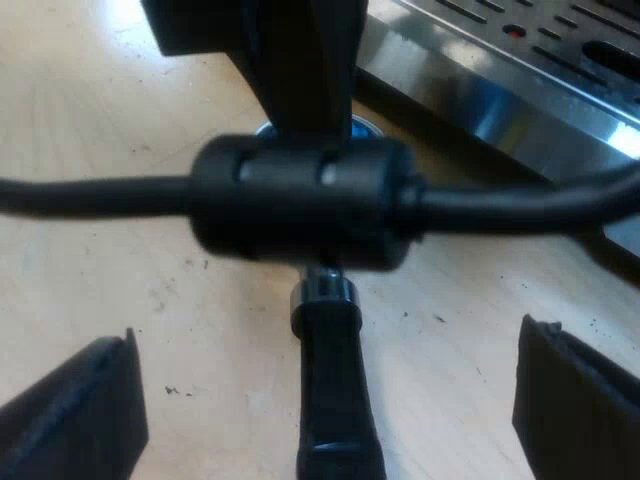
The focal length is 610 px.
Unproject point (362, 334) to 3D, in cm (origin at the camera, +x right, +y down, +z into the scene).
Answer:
(1.3, 3.2, 23.5)

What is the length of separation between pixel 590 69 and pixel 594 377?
0.213m

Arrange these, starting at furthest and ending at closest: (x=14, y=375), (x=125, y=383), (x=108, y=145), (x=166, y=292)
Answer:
(x=108, y=145)
(x=166, y=292)
(x=14, y=375)
(x=125, y=383)

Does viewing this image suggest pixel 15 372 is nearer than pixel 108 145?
Yes

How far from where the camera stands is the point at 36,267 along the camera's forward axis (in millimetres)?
246

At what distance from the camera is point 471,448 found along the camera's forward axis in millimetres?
209

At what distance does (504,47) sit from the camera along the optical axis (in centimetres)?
26.7

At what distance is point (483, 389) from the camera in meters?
0.224

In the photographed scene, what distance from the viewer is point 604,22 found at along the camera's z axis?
289 millimetres

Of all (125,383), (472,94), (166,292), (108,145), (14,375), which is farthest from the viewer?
(108,145)

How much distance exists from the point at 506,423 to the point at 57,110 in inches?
10.00

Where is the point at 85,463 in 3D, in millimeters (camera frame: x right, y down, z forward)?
(-32, 28, 82)

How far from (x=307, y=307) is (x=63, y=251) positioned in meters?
0.110

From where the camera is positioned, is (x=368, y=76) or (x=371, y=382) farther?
(x=368, y=76)

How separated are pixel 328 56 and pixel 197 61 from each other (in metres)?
0.197

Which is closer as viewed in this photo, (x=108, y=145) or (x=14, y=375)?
(x=14, y=375)

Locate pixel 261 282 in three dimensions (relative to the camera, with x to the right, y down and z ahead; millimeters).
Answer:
(-27, 13, 248)

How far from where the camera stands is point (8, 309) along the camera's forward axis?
0.233 meters

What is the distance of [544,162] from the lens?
0.259 m

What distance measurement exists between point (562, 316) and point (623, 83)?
0.100 meters

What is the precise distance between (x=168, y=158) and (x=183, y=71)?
7.0cm

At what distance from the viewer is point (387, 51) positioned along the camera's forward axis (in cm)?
28.7

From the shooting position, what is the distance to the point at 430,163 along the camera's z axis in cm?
30.0
